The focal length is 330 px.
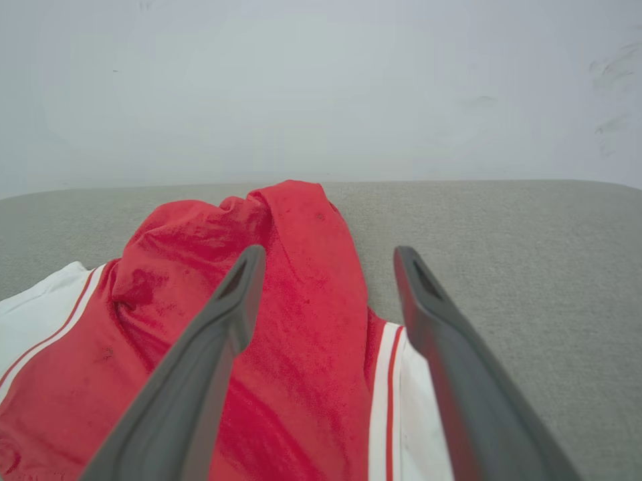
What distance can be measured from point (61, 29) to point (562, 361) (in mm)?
852

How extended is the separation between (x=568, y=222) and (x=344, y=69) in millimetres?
392

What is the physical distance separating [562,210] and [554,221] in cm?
3.2

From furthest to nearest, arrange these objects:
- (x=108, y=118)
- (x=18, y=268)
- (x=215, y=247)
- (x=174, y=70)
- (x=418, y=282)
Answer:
(x=108, y=118) > (x=174, y=70) > (x=18, y=268) > (x=215, y=247) > (x=418, y=282)

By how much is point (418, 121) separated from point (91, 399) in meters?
0.56

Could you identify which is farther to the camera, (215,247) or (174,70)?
(174,70)

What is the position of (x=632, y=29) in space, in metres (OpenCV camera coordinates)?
(0.442, -0.300, 0.425)

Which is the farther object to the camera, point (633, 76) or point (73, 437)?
point (633, 76)

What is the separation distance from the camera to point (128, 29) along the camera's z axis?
21.33 inches

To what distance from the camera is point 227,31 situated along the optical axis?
520mm

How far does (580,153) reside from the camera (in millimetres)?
535

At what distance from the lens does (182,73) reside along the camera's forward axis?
0.57 metres

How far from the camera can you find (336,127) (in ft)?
1.91

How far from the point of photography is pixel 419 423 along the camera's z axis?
18.3 cm

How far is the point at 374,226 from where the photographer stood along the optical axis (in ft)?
1.17

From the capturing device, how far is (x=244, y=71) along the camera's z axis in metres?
0.55

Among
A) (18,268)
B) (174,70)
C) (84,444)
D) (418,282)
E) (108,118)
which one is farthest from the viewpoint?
(108,118)

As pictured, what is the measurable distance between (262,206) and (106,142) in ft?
1.86

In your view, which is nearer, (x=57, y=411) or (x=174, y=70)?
(x=57, y=411)

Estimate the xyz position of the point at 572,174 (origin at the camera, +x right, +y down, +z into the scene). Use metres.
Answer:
(0.444, -0.118, 0.557)

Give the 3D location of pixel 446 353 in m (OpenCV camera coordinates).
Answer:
(0.029, 0.026, 0.074)

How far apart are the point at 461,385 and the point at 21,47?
890 millimetres

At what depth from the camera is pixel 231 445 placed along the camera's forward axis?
18.9 cm
